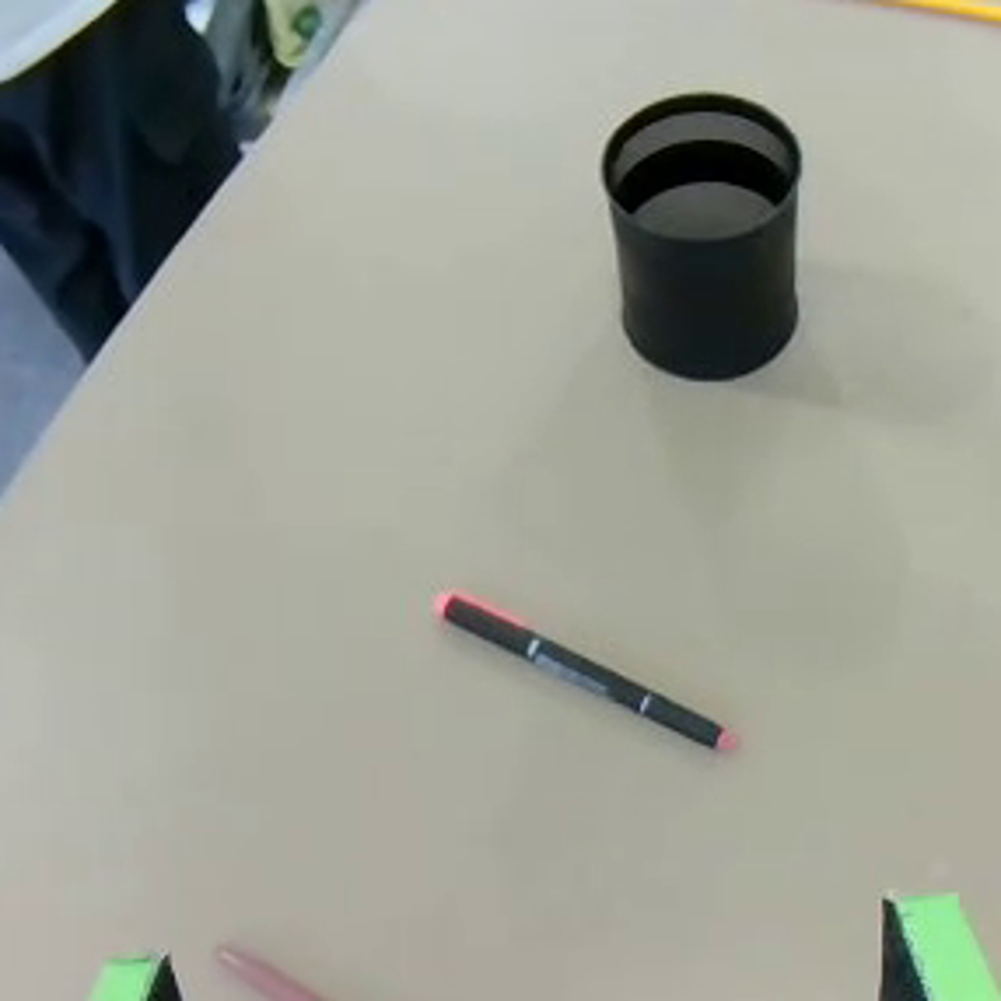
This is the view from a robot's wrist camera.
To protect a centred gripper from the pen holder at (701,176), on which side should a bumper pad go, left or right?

right

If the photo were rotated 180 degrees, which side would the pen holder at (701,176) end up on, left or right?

left

